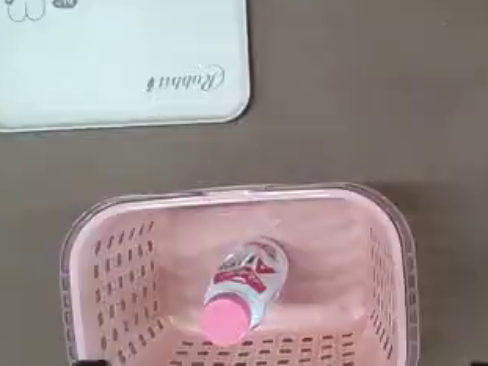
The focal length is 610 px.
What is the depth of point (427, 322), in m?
0.68
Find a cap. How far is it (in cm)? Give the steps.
Location: (226, 321)
Opposite edges: (201, 320), (250, 320)
Size in the image = 250 - 201 = 49 px
Real size ≈ 3.8 cm
Distance from the camera = focal length * real size / size in the image = 610 * 3.8 / 49 = 47.3 cm
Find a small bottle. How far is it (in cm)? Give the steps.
Location: (248, 281)
Opposite edges: (215, 273), (266, 307)
Size in the image = sqrt((266 - 215)^2 + (307 - 273)^2) = 61 px
Real size ≈ 5.5 cm
Distance from the camera = focal length * real size / size in the image = 610 * 5.5 / 61 = 55.0 cm
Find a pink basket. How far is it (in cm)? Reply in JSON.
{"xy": [331, 352], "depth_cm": 62.2}
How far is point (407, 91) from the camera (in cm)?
66.5
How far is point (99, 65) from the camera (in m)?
0.67
